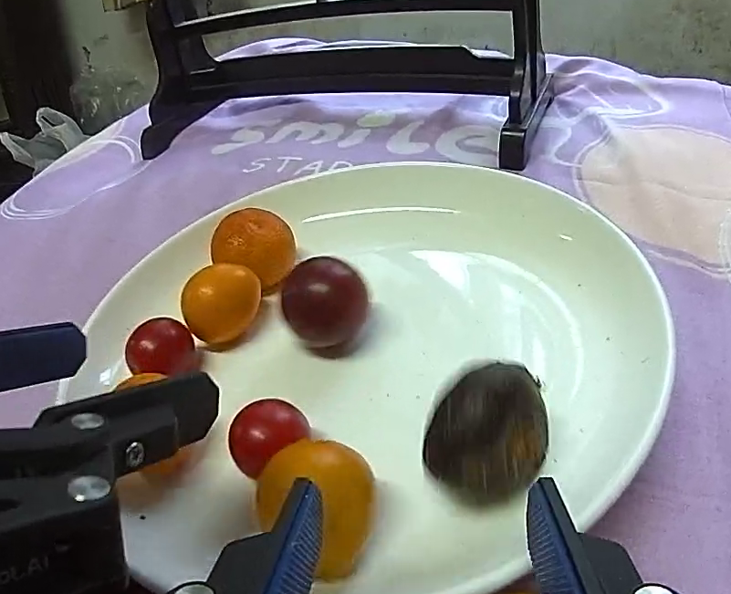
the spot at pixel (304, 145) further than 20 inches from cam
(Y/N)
N

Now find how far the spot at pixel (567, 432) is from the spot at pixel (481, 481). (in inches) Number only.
1.7

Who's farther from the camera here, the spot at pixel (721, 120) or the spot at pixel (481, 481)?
spot at pixel (721, 120)

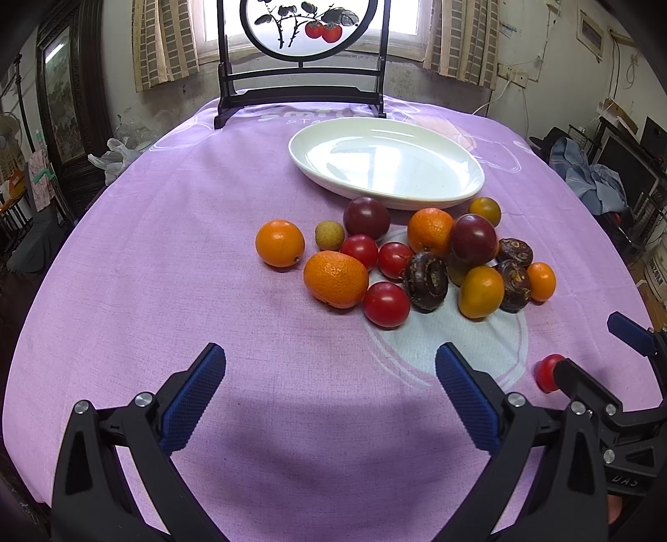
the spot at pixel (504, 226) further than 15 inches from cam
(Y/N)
N

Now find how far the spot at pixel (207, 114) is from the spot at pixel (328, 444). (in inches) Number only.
25.6

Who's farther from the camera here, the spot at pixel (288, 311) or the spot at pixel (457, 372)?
spot at pixel (288, 311)

